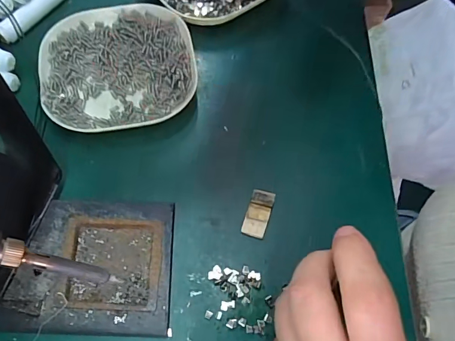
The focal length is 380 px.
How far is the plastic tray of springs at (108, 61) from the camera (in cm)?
35.3
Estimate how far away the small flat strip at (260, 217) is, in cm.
30.4
